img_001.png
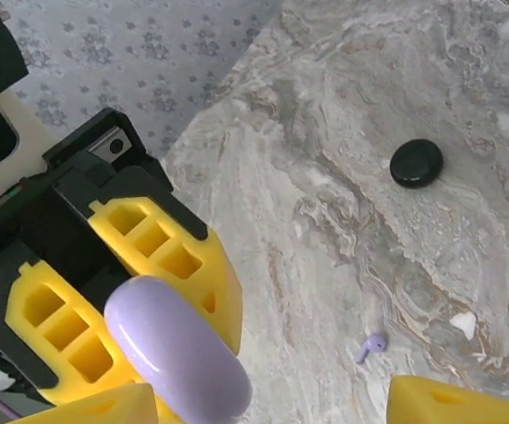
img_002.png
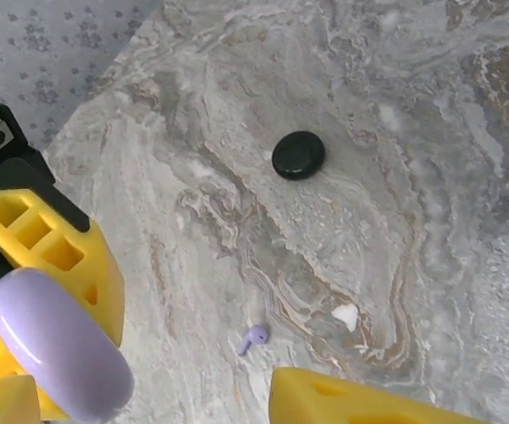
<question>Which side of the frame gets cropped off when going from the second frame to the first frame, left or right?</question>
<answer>Right</answer>
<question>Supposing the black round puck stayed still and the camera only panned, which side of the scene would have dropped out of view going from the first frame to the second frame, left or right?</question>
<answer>Left</answer>
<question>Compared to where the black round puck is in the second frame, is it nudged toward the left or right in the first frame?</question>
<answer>Right</answer>
